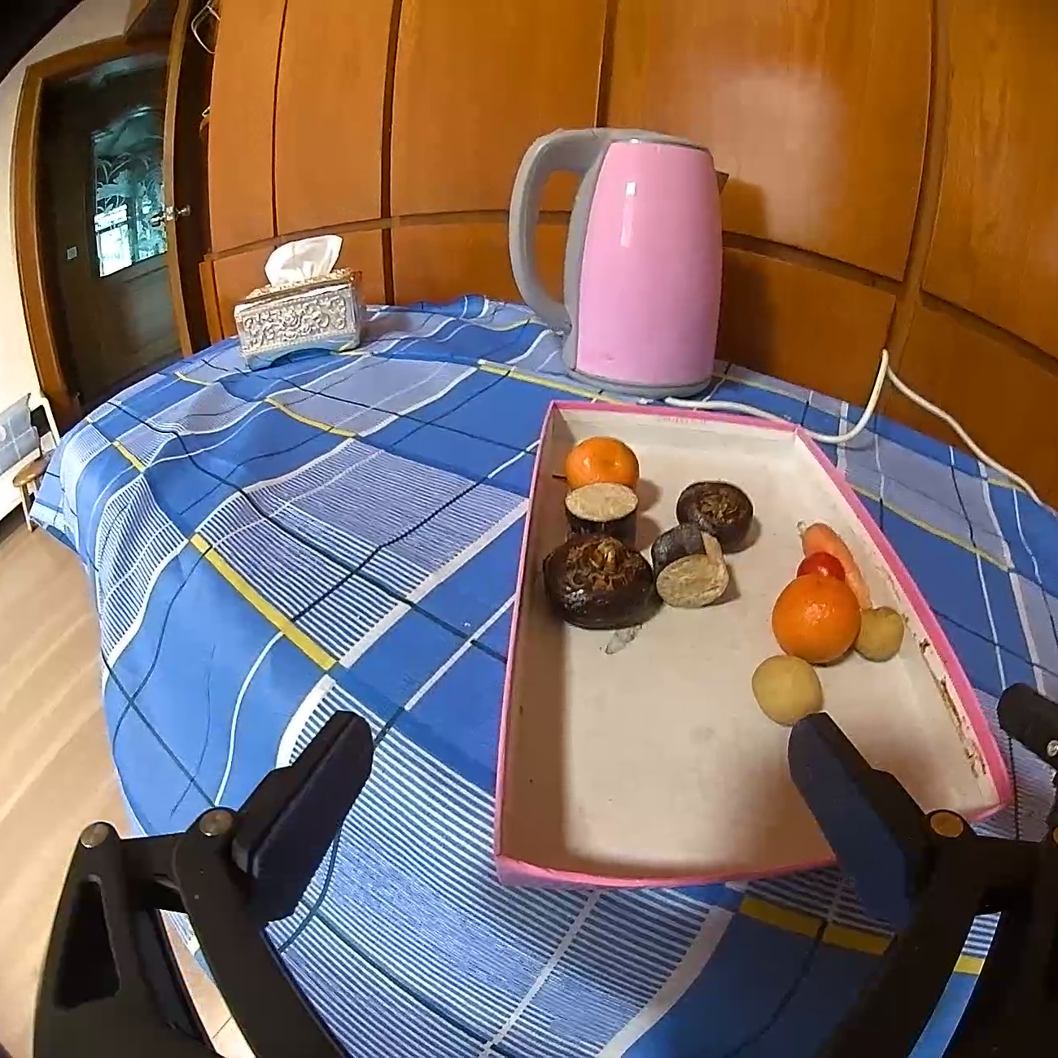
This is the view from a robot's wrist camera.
the larger dark fruit seen at column 599, row 582 span across (centimeters) = 4.7
the pink-rimmed shallow box seen at column 640, row 762 distance from lens (centimeters) = 17.0
the larger dark fruit seen at column 599, row 582 → the pink kettle seen at column 644, row 244 length (centimeters) = 30.1
more remote of the larger dark fruit seen at column 599, row 582 and the silver tissue box seen at column 309, row 313 = silver tissue box
